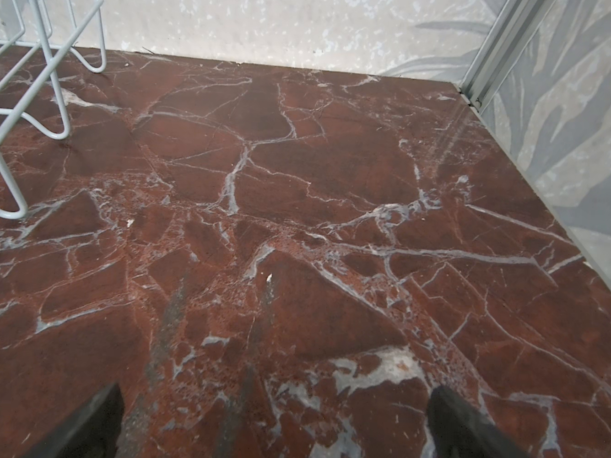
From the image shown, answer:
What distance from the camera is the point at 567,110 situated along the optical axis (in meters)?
0.365

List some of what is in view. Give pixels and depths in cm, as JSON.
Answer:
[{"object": "tabletop", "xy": [318, 183], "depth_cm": 26.2}]

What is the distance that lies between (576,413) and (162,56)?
0.451 meters

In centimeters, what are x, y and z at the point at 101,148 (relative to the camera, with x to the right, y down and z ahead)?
(-16.9, -6.2, 23.7)

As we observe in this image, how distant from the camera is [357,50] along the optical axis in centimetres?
42.3

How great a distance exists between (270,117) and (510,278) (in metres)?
0.236

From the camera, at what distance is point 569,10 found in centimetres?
36.4

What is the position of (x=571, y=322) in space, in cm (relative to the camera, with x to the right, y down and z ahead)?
(17.3, 5.7, 22.6)

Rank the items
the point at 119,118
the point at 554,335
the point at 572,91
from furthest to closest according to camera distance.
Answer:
the point at 572,91 > the point at 119,118 > the point at 554,335

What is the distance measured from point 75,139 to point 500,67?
19.83 inches

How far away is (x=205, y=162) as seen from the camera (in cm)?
25.0

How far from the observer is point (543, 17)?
0.390 meters

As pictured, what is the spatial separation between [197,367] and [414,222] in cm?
18.6

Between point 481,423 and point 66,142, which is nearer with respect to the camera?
point 481,423

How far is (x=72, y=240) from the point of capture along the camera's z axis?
0.604 ft

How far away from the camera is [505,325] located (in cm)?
21.4

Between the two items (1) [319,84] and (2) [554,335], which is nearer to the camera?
(2) [554,335]

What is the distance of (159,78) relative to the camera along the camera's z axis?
0.314 m
